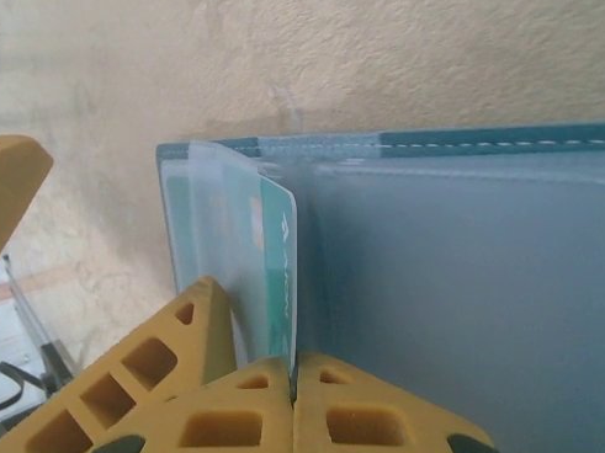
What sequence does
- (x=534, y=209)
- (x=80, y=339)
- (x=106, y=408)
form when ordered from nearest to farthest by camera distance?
(x=534, y=209) < (x=106, y=408) < (x=80, y=339)

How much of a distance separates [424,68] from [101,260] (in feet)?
0.755

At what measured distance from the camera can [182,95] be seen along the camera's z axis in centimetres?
14.7

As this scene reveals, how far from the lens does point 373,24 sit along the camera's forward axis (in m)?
0.086

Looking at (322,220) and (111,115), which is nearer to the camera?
(322,220)

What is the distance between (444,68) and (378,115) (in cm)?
1.6

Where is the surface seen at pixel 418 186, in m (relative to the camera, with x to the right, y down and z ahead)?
(0.021, -0.007, 0.087)

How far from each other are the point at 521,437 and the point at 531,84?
2.30 inches

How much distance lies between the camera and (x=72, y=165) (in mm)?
265

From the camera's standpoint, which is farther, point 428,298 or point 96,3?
point 96,3

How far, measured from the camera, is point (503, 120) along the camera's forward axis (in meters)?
0.073

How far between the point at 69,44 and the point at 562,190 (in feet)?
0.736

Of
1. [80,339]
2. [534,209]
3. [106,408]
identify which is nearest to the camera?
[534,209]

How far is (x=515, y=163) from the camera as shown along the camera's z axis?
73 millimetres

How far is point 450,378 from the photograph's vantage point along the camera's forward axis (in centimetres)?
9.3

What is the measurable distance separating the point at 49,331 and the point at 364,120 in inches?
19.10

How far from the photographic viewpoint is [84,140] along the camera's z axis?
237 mm

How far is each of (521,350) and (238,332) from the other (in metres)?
0.081

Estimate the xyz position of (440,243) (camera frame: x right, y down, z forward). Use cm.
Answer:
(2.4, 0.3, 8.6)

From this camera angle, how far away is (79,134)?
0.789 feet

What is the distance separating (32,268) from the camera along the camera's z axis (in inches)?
18.62

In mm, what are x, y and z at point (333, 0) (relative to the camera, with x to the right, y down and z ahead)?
(6, -44, 92)

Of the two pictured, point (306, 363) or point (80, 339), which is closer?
point (306, 363)
